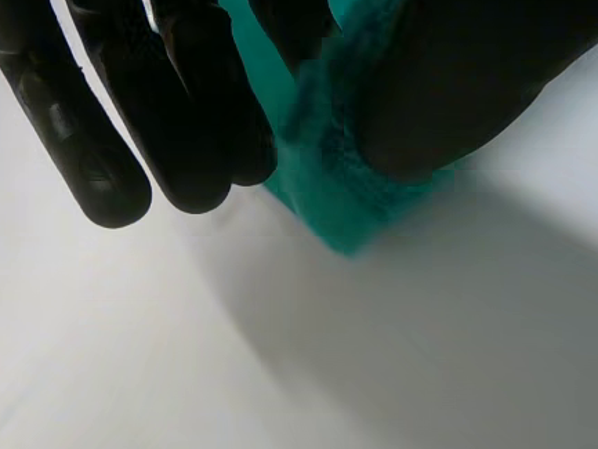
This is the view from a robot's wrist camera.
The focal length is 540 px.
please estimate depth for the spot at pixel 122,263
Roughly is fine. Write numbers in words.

two hundred seventy-seven millimetres

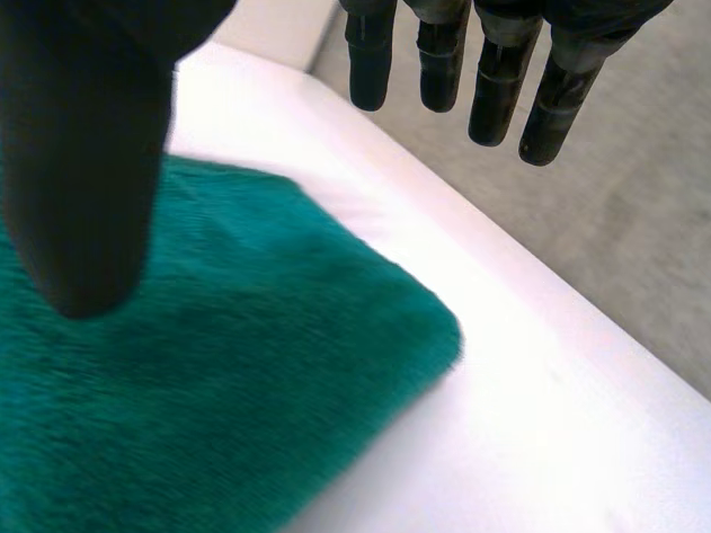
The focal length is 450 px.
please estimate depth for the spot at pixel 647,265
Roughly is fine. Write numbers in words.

five hundred twenty-three millimetres

